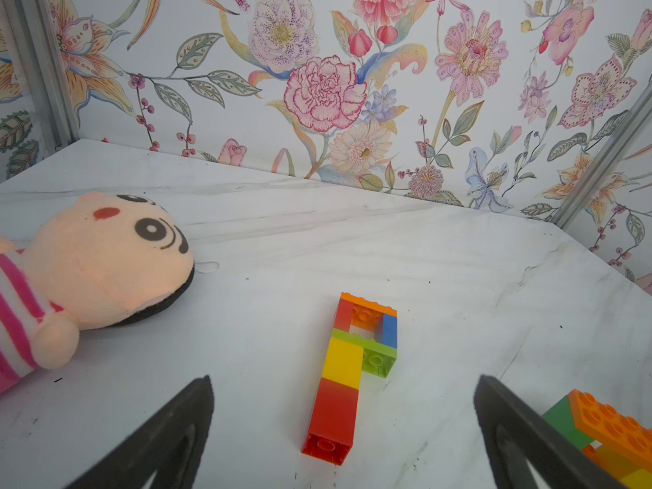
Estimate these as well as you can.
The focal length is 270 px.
Input: In a horizontally flipped, selfie-style version of this photo, is the orange brick at column 616, row 430 on the left or right?
Output: left
Input: To slip past the orange brick at column 616, row 430 without contact, should the gripper travel along the left or right part of the frame?
Output: left
Input: Would it be a mistake to describe the pink plush doll as being to the right of the yellow brick at column 342, row 371 in this photo?
Output: yes
Input: If the items were listed from top to bottom as they appear in the image, would the pink plush doll come after the orange brick at column 616, row 430?
Output: no
Input: If the yellow brick at column 342, row 371 is towed to the right on screen, is it being pulled toward the pink plush doll?
Output: no
